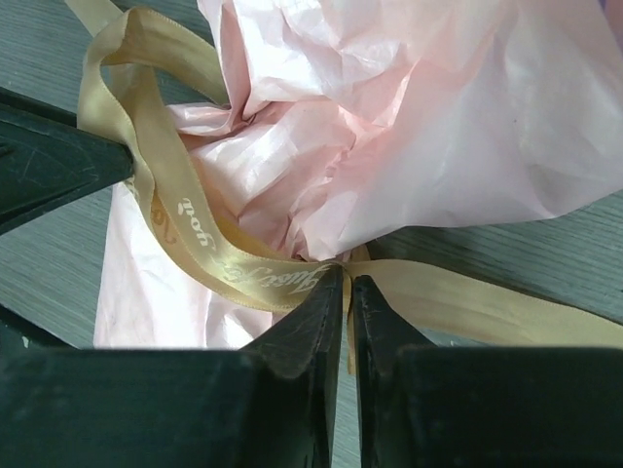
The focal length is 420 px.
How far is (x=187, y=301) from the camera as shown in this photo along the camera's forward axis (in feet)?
0.58

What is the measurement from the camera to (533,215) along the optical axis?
0.09 metres

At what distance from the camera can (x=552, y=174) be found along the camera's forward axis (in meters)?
0.09

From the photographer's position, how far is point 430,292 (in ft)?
0.55

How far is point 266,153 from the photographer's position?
0.460ft

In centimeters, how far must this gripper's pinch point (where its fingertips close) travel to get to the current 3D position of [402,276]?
3.3

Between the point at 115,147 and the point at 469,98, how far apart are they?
0.414 feet

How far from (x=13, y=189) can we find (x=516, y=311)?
0.18 m

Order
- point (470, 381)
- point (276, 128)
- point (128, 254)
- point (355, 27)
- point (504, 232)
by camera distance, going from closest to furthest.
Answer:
point (470, 381) → point (355, 27) → point (276, 128) → point (504, 232) → point (128, 254)

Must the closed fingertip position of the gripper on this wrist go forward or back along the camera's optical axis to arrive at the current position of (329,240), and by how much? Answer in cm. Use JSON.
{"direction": "back", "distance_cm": 2.5}

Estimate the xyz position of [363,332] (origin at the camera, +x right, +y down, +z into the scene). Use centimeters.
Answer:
(1.2, 2.2, 9.1)

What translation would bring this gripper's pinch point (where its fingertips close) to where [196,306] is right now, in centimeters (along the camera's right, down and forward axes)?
(-5.8, 1.2, 2.5)

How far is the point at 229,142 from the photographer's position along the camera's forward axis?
0.478ft

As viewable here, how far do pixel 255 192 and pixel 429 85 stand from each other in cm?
6.9

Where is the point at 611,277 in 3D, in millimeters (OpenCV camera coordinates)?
(111, 16, 144)

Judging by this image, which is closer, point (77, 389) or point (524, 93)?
point (77, 389)

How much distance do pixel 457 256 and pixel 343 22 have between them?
10.2cm

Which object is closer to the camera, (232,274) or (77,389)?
(77,389)

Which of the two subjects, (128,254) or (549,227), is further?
(128,254)

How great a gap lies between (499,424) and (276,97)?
11.1 centimetres

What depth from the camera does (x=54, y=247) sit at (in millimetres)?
291

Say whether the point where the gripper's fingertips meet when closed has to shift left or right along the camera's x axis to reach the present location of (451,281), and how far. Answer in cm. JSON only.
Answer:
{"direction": "right", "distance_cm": 4.4}

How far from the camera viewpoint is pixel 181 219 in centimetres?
14.9

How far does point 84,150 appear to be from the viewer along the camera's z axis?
0.15 m

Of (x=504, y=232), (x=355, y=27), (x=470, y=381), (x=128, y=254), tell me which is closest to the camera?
(x=470, y=381)

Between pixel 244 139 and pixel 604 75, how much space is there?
10.3cm

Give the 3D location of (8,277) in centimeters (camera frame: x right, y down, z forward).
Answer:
(-21.9, 3.2, 32.7)
